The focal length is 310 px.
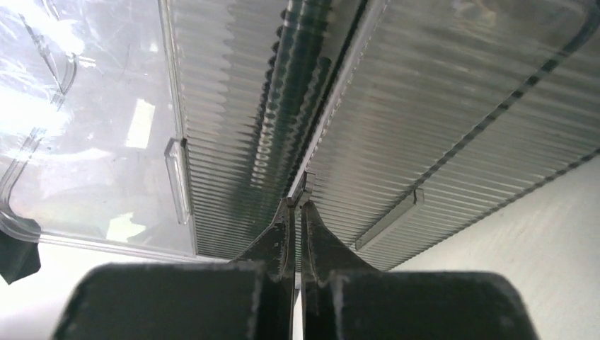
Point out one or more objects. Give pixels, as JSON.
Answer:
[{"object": "organizer", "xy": [424, 106]}]

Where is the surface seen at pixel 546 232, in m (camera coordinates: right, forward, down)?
(0.102, 0.126, 0.026)

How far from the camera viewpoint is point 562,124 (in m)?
0.10

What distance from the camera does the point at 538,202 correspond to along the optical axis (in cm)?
13.1

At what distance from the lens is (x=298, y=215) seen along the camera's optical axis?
123mm

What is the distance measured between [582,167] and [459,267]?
0.258 feet

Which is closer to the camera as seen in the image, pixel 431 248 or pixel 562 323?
pixel 562 323

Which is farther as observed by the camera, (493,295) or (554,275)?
(554,275)

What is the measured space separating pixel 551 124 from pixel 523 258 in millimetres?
63

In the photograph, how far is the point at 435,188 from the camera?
0.455ft

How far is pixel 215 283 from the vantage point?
0.03 meters

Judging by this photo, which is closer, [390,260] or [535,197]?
[535,197]

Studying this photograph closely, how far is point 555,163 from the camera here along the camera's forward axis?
120mm

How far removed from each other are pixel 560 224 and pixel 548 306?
33 millimetres

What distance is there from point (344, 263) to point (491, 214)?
0.375 ft

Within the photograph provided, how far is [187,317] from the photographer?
0.099ft

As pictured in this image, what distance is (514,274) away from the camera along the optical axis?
0.449 feet

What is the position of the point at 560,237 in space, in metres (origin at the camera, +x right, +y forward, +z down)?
(0.102, 0.120, 0.027)
